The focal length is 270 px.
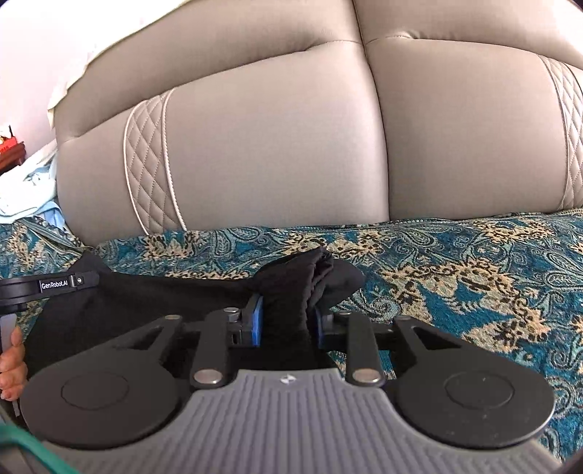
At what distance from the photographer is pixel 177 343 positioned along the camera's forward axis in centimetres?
7.5

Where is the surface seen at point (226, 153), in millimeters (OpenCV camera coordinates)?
(-79, -100, 329)

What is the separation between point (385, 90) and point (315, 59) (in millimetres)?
99

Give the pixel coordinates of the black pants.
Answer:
[146,303]

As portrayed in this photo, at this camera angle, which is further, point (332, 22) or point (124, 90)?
point (124, 90)

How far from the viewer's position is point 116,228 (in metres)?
0.402

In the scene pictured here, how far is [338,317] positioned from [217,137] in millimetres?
296

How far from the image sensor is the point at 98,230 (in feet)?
1.378

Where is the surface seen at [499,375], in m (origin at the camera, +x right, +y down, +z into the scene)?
(0.051, 0.035, 0.045)

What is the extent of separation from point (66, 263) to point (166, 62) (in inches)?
16.29

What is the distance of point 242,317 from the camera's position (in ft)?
0.327

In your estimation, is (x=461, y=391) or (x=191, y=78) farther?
(x=191, y=78)

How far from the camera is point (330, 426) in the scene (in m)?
0.041

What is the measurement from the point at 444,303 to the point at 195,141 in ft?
1.090

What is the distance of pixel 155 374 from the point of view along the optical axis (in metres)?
0.053

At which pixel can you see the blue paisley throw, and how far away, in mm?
(455, 276), 193 mm

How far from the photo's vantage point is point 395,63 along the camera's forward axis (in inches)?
11.21

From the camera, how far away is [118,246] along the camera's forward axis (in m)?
0.389

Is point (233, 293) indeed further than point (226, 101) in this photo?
No
